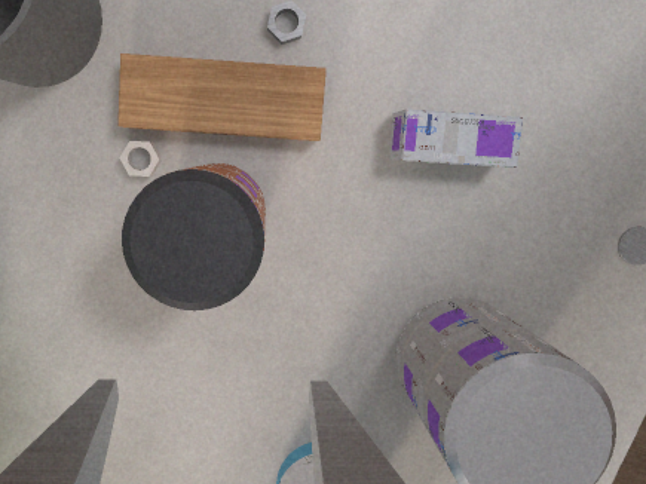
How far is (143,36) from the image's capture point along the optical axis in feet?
1.103

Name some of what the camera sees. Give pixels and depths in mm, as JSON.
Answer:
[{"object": "box", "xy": [455, 138], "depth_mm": 325}, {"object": "block", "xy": [222, 97], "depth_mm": 322}, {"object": "nut", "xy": [131, 165], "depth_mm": 338}, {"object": "can", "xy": [196, 236], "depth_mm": 222}]

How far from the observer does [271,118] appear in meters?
0.326

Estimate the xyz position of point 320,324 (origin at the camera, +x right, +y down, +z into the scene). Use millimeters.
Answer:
(-2, 49, 369)

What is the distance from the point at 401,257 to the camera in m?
0.368

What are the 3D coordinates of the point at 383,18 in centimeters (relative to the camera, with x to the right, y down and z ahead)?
(3.3, -12.4, 34.7)

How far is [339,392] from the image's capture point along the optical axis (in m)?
0.376

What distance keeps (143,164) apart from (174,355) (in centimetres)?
11.5

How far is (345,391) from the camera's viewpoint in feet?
1.235

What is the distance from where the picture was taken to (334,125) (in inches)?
13.90

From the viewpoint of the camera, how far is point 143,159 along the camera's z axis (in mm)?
346

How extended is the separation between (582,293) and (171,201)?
0.267 metres

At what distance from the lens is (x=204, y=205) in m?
0.220
